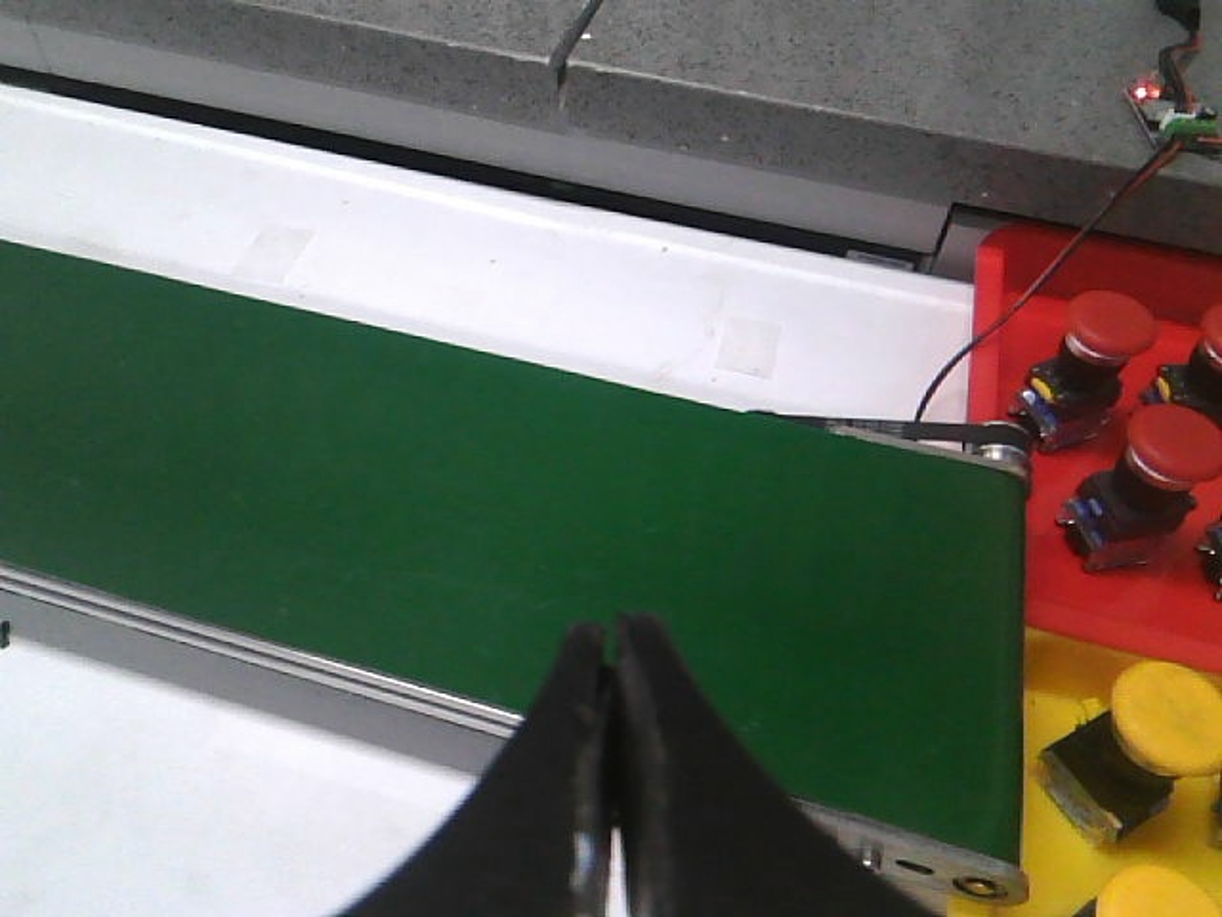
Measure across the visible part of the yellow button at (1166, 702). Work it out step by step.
Actual size ≈ 3.6 cm
Endpoints: (1166, 663), (1166, 774)
Apparent size = 774 - 663 = 111 px
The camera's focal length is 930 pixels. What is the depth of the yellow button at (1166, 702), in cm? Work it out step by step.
Distance from the camera = focal length × actual size / apparent size = 930 × 3.6 / 111 = 30.2 cm
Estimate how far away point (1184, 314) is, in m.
0.511
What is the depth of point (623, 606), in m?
0.333
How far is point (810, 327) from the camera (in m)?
0.519
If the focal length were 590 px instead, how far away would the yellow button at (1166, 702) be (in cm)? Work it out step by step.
Distance from the camera = focal length × actual size / apparent size = 590 × 3.6 / 111 = 19.1 cm
